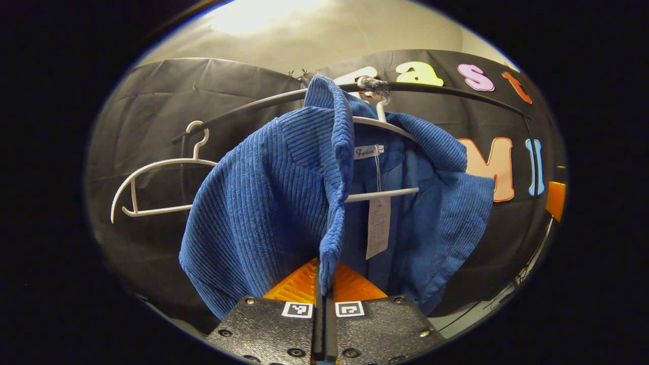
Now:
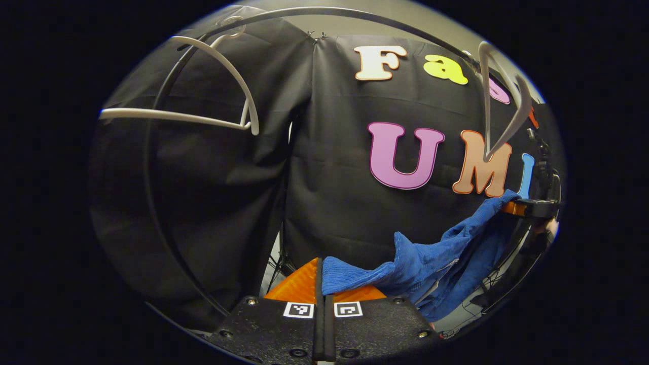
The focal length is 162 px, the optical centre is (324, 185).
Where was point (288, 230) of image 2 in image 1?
hidden
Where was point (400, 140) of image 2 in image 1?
hidden
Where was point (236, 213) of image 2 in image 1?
hidden
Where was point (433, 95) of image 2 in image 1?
[411, 110]
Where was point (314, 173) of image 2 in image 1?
hidden
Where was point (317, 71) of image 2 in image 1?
hidden
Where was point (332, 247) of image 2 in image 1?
hidden
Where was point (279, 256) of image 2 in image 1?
hidden
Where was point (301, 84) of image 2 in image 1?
hidden
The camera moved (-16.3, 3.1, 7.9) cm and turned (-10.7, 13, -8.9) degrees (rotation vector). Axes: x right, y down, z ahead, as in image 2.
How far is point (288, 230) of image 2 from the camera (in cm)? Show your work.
Same point in image 1: hidden, so can't triangulate
Estimated depth: about 86.8 cm
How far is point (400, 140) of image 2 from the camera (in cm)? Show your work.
Same point in image 1: hidden, so can't triangulate
Estimated depth: about 55.0 cm
